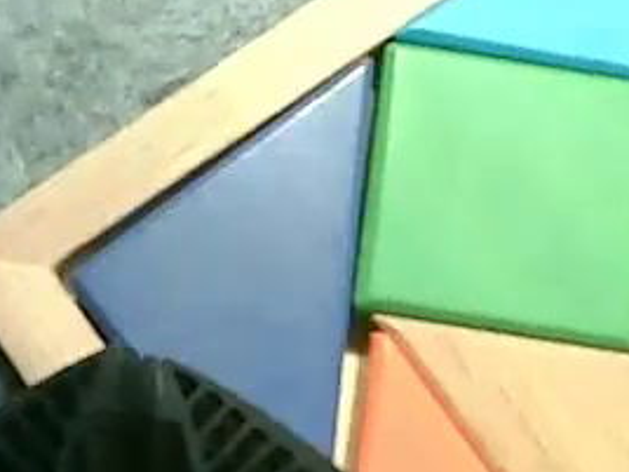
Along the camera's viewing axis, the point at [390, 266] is 5.2 in out.
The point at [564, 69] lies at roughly 5.5 in from the camera.
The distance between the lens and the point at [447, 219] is 5.3 in.
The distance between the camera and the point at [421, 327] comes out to 5.2 in.
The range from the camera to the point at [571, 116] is 5.5 in.
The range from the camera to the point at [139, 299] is 5.1 in.
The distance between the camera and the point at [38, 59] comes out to 5.5 in.
